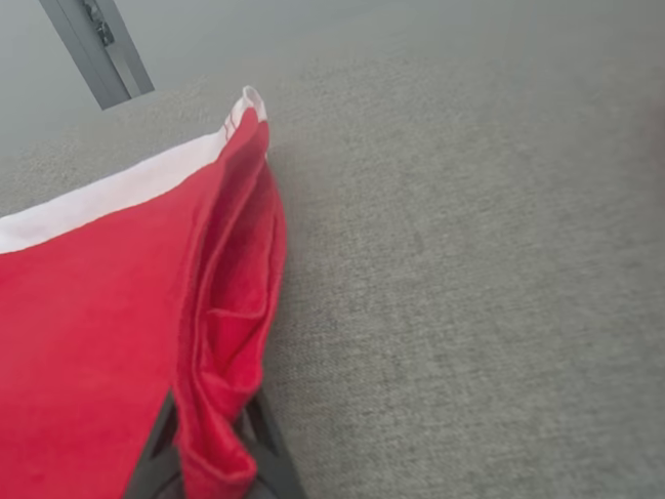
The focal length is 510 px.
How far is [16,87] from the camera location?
0.55 m

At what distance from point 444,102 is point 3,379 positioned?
0.582 ft

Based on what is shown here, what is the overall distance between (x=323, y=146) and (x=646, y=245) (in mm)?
107

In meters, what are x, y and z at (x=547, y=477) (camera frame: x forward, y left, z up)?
(0.102, -0.039, -0.043)

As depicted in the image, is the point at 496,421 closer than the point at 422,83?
Yes

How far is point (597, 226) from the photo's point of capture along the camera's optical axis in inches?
5.65

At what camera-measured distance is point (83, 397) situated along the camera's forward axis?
4.59 inches

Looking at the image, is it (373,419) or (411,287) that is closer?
(373,419)

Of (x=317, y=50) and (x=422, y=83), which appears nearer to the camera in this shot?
(x=422, y=83)

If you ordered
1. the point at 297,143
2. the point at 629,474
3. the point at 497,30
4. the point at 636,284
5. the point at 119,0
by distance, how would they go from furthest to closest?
the point at 119,0, the point at 497,30, the point at 297,143, the point at 636,284, the point at 629,474

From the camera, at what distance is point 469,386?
117 millimetres

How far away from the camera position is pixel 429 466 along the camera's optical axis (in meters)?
0.11

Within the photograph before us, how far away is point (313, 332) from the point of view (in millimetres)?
134

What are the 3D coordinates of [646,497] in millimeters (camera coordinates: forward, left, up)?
(98, -54, -43)

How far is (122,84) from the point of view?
580mm

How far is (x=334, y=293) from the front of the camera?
14.2 centimetres

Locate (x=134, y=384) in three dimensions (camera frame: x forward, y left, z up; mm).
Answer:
(119, 49, -34)

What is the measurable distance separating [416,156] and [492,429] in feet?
0.33

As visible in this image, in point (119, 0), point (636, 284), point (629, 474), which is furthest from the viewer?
point (119, 0)

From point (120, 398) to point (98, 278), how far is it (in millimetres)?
49

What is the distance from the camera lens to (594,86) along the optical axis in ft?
0.62

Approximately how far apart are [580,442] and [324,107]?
0.533 feet

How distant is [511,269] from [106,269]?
11.6cm
